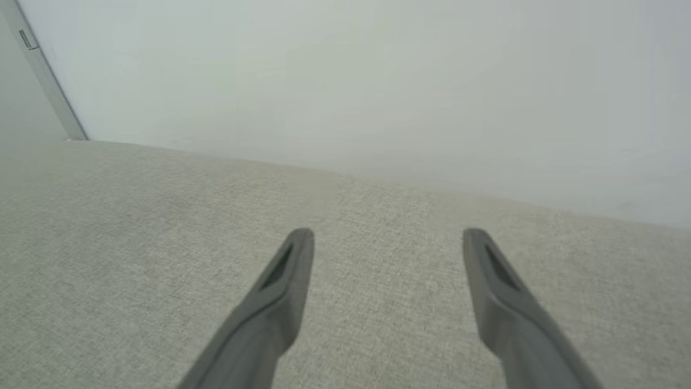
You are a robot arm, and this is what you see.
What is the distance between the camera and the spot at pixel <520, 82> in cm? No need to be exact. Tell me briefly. 40 centimetres from the camera.
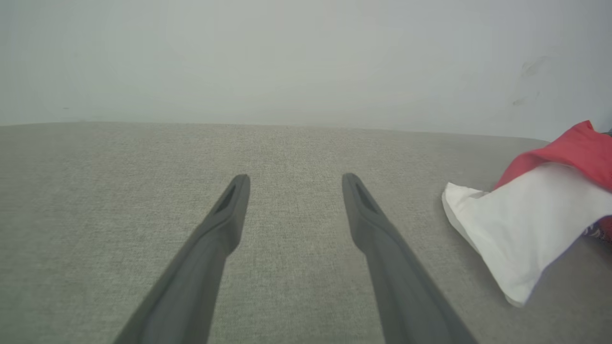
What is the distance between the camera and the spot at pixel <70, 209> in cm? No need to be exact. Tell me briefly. 18 centimetres from the camera.
